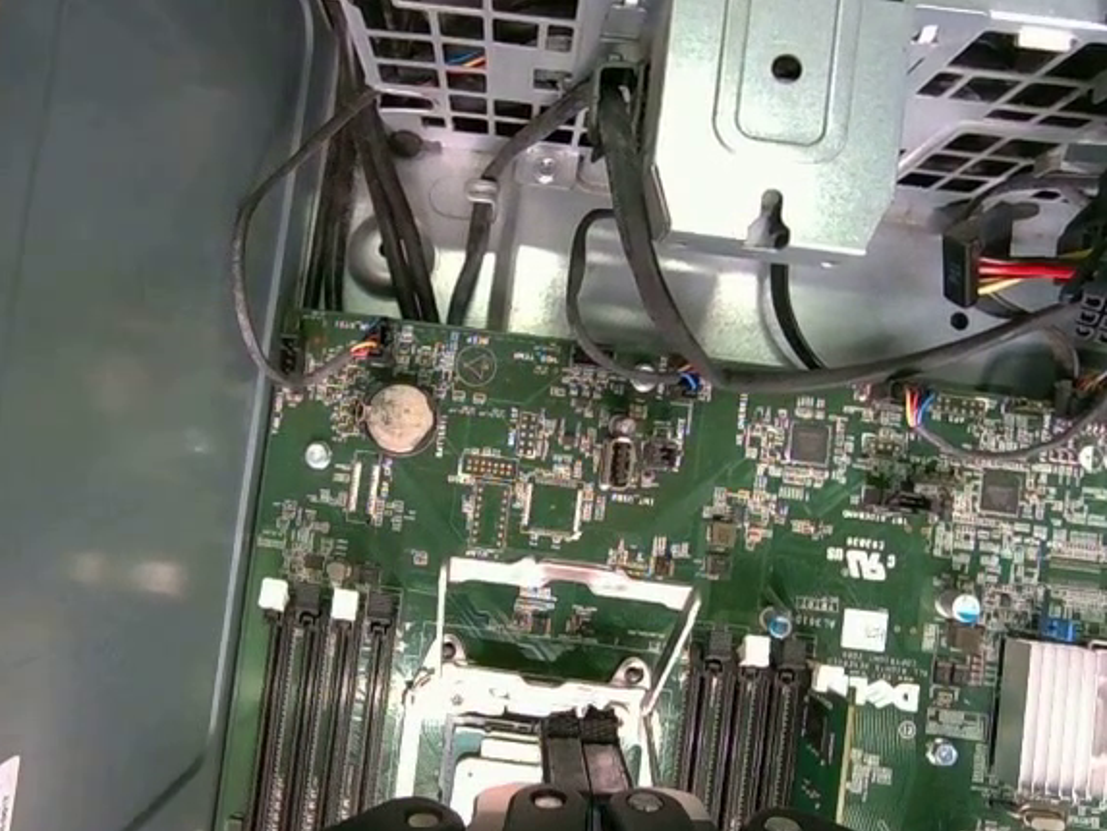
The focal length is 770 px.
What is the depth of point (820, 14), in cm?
15.1
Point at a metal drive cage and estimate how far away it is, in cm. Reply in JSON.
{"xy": [798, 97], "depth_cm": 15.0}
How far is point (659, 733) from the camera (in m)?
0.224
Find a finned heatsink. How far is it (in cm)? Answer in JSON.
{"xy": [1050, 716], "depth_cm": 21.7}
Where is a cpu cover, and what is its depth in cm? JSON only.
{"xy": [576, 576], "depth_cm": 22.6}
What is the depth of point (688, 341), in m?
0.187
